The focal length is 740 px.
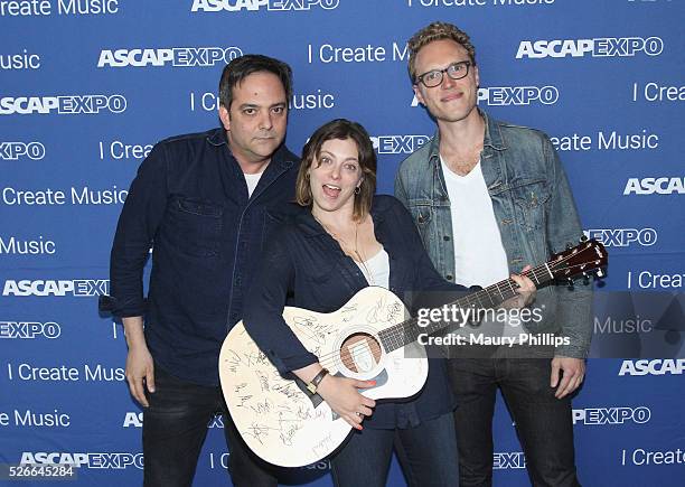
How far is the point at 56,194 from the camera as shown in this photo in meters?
3.18

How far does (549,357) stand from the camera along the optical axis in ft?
8.64

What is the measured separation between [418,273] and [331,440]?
61cm

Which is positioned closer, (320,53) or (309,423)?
(309,423)

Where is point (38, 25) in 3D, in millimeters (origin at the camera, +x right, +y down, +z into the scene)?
(-1257, -903, 3043)

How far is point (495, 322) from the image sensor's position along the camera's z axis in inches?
105

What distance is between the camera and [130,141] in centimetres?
312

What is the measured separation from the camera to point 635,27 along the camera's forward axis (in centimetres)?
297

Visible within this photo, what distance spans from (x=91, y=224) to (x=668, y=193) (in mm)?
2474

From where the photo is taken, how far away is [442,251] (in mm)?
2615

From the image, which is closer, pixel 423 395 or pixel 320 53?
pixel 423 395

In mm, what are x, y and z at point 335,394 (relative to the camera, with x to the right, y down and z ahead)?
(-23, 471, 2293)

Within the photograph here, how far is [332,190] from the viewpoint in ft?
7.68

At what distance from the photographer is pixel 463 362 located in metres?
2.65

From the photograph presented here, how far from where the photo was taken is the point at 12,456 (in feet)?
11.3

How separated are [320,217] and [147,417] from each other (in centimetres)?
102

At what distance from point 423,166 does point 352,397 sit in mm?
902

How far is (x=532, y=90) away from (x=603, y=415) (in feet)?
4.87

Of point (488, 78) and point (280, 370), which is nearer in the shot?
point (280, 370)

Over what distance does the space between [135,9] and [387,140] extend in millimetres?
1165

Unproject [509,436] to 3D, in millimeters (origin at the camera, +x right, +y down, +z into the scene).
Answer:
(761, 875, 3344)
